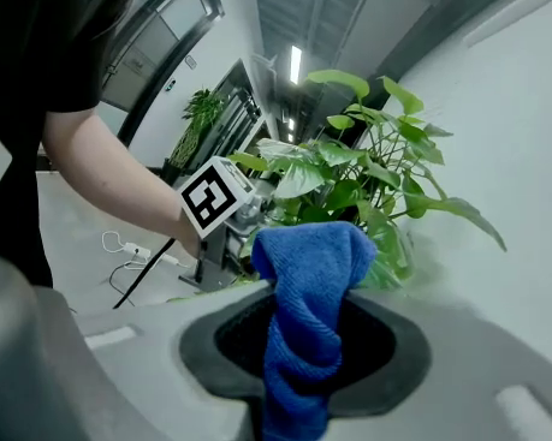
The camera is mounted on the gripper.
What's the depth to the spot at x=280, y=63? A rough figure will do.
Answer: approx. 3.1 m
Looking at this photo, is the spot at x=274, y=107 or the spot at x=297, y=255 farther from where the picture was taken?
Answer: the spot at x=274, y=107
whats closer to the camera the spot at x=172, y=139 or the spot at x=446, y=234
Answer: the spot at x=446, y=234
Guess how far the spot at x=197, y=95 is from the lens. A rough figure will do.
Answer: approx. 2.4 m
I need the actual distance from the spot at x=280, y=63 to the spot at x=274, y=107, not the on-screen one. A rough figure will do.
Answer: approx. 1.4 m
